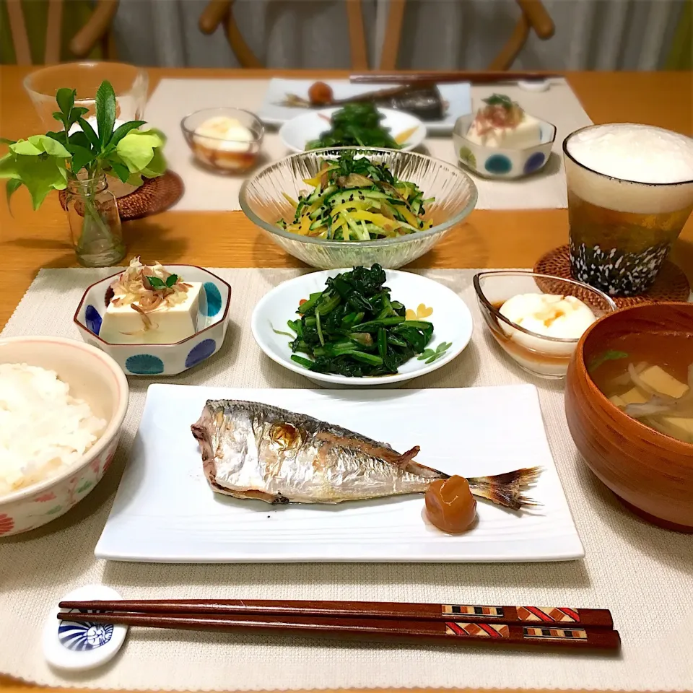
### Give the depth of the beige placemat @ (438, 147) relative to the camera. (Unit: inches) Number only.
32.6

### Which is larger when measured along its greatest length, the green vegetable dish in background @ (356, 327) or the wooden chopstick @ (369, 629)?
wooden chopstick

### Is the green vegetable dish in background @ (356, 327) or is the wooden chopstick @ (369, 629) the farther one from the camera?
green vegetable dish in background

### Which is largest, the plate in background @ (343, 529) or the white plate with floral rim @ (400, 290)?
plate in background

